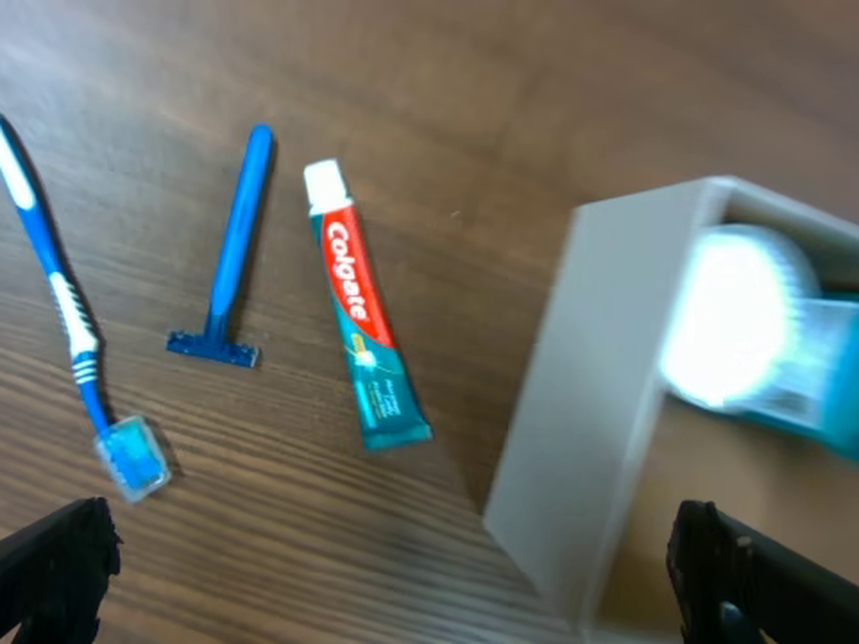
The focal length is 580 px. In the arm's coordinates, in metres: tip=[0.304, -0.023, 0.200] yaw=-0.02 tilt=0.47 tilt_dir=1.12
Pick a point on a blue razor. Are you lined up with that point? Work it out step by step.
Blue razor: at (204, 346)
Going straight down, the gripper lands at: (307, 376)
Offset right in the image ≈ -0.049 m
Offset up in the image ≈ 0.017 m
Image right, in the arm's axes = (cos(yaw), sin(yaw)) = (cos(-0.02), sin(-0.02)) = (1.000, -0.020)
Image up, in the arm's axes = (-sin(yaw), cos(yaw)) = (0.020, 1.000)
Move = offset right × image right + offset up × image up = -0.049 × (1.000, -0.020) + 0.017 × (0.020, 1.000) = (-0.049, 0.018) m
New position = tip + move = (0.304, -0.023) + (-0.049, 0.018) = (0.255, -0.005) m
Length of the move = √((-0.049)² + 0.018²) = 0.052 m
Lined up (within 0.02 m)? 0.052 ≥ 0.02, so no
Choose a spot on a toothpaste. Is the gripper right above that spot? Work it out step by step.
Toothpaste: at (396, 426)
Going straight down, the gripper lands at: (307, 376)
Offset right in the image ≈ 0.043 m
Offset up in the image ≈ -0.024 m
Image right, in the arm's axes = (cos(yaw), sin(yaw)) = (cos(-0.02), sin(-0.02)) = (1.000, -0.020)
Image up, in the arm's axes = (-sin(yaw), cos(yaw)) = (0.020, 1.000)
Move = offset right × image right + offset up × image up = 0.043 × (1.000, -0.020) + (-0.024) × (0.020, 1.000) = (0.043, -0.025) m
New position = tip + move = (0.304, -0.023) + (0.043, -0.025) = (0.347, -0.048) m
Length of the move = √(0.043² + (-0.025)²) = 0.050 m
Lined up (within 0.02 m)? 0.050 ≥ 0.02, so no
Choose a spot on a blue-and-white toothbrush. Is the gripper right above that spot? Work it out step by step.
Blue-and-white toothbrush: at (129, 449)
Going straight down, the gripper lands at: (307, 376)
Offset right in the image ≈ -0.083 m
Offset up in the image ≈ -0.032 m
Image right, in the arm's axes = (cos(yaw), sin(yaw)) = (cos(-0.02), sin(-0.02)) = (1.000, -0.020)
Image up, in the arm's axes = (-sin(yaw), cos(yaw)) = (0.020, 1.000)
Move = offset right × image right + offset up × image up = -0.083 × (1.000, -0.020) + (-0.032) × (0.020, 1.000) = (-0.084, -0.030) m
New position = tip + move = (0.304, -0.023) + (-0.084, -0.030) = (0.220, -0.053) m
Length of the move = √((-0.084)² + (-0.030)²) = 0.089 m
Lined up (within 0.02 m)? 0.089 ≥ 0.02, so no
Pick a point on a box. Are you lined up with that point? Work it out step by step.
Box: at (614, 453)
Going straight down, the gripper lands at: (307, 376)
Offset right in the image ≈ 0.113 m
Offset up in the image ≈ -0.021 m
Image right, in the arm's axes = (cos(yaw), sin(yaw)) = (cos(-0.02), sin(-0.02)) = (1.000, -0.020)
Image up, in the arm's axes = (-sin(yaw), cos(yaw)) = (0.020, 1.000)
Move = offset right × image right + offset up × image up = 0.113 × (1.000, -0.020) + (-0.021) × (0.020, 1.000) = (0.113, -0.023) m
New position = tip + move = (0.304, -0.023) + (0.113, -0.023) = (0.417, -0.046) m
Length of the move = √(0.113² + (-0.023)²) = 0.115 m
Lined up (within 0.02 m)? 0.115 ≥ 0.02, so no
